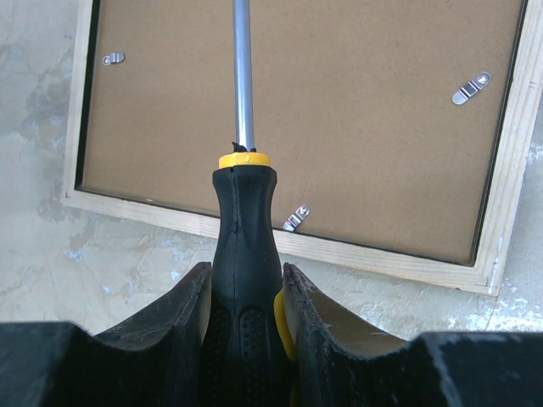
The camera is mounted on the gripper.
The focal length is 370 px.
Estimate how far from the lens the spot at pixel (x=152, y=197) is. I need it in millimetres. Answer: Approximately 297 mm.
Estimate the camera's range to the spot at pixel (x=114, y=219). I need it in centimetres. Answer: Close to 32.0 cm.
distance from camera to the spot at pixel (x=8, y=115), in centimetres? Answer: I'd estimate 36.1 cm.
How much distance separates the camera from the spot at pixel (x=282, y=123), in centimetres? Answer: Estimated at 25.8 cm.
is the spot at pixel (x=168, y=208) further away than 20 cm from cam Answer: yes
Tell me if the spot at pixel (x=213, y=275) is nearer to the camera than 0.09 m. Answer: no
